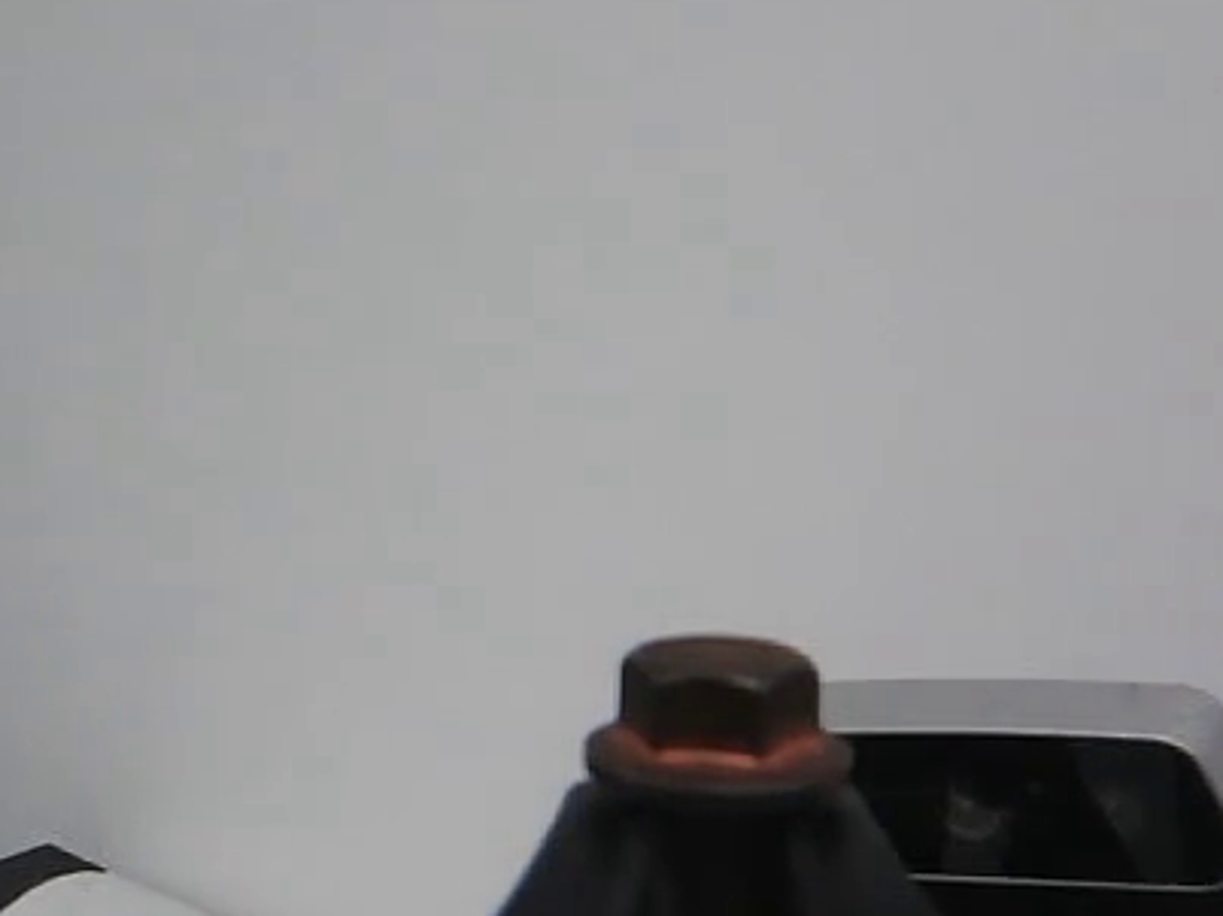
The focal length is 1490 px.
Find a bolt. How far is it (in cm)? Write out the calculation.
Position in the image: (717, 711)
Edge pixels: (620, 694), (817, 694)
Size in pixels = 817 - 620 = 197 px
Real size ≈ 1.5 cm
Depth = focal length * real size / size in pixels = 1490 * 1.5 / 197 = 11.3 cm
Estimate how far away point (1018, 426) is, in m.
0.631
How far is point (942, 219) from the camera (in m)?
0.624
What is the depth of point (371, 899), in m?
0.814
